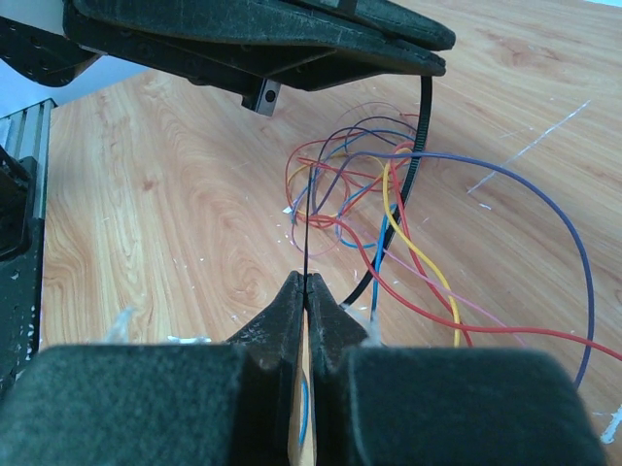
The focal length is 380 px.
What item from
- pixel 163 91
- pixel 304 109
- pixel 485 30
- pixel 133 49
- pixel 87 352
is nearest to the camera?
pixel 87 352

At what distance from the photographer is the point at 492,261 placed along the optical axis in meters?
0.26

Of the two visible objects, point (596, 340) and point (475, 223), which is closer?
point (596, 340)

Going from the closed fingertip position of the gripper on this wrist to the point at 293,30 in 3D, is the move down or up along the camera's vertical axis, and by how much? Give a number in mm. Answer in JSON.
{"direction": "up", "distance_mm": 87}

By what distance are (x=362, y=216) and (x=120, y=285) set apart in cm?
21.1

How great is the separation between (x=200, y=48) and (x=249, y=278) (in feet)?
0.59

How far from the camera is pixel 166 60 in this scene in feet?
0.49

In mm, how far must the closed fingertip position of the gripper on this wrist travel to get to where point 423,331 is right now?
124

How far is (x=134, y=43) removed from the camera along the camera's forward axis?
0.460 feet

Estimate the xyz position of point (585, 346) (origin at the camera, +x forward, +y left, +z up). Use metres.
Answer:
(0.209, -0.155, -0.065)

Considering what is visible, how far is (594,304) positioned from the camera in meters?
0.22

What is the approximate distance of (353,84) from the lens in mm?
461

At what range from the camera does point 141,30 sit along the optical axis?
136mm

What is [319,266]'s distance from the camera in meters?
0.29

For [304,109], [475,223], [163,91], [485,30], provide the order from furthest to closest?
1. [163,91]
2. [485,30]
3. [304,109]
4. [475,223]

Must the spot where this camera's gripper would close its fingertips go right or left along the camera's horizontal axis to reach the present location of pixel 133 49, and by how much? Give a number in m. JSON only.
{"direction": "left", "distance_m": 0.060}

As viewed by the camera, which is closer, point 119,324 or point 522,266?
point 522,266

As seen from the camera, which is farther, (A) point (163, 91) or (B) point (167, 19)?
(A) point (163, 91)

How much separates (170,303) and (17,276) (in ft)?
0.60

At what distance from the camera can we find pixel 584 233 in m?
0.26

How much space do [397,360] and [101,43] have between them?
0.15 meters

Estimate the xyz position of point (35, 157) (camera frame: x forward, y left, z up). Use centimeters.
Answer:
(51.7, 37.7, 10.1)

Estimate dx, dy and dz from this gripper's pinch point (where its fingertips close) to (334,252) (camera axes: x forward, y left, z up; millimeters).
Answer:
(143, -27, 3)

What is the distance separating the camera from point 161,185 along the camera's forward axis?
1.318ft

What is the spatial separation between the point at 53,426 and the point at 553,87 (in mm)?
461

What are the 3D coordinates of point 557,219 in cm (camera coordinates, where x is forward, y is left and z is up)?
(26.9, -17.9, 0.8)

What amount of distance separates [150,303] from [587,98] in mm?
431
